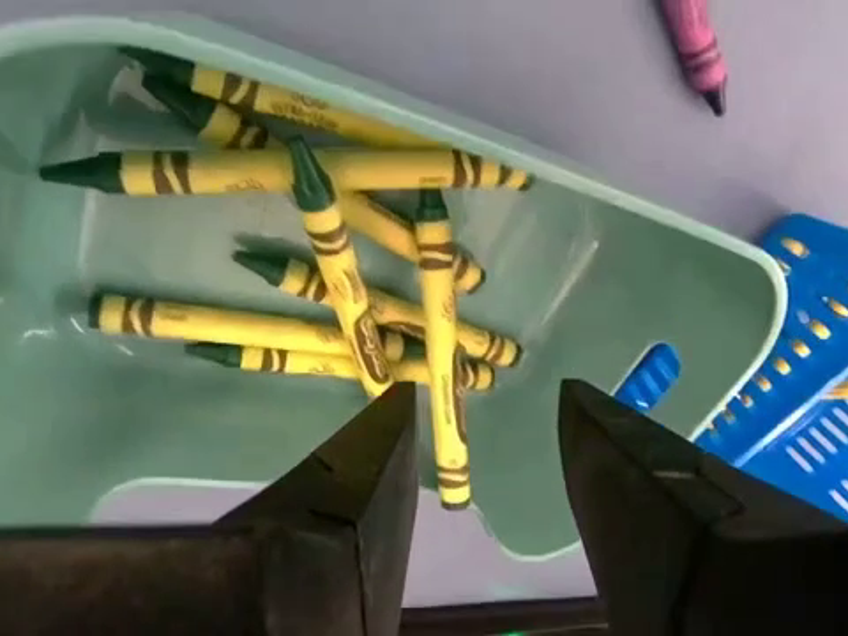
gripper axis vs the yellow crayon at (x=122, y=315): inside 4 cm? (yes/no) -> no
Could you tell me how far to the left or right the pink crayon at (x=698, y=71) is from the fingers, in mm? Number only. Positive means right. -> 55
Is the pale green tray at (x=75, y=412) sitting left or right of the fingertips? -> left
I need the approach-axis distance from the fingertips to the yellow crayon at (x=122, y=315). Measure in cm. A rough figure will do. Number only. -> 4
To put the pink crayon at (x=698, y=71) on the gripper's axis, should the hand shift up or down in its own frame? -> up
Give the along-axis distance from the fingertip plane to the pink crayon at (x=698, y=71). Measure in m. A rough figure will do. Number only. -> 0.06
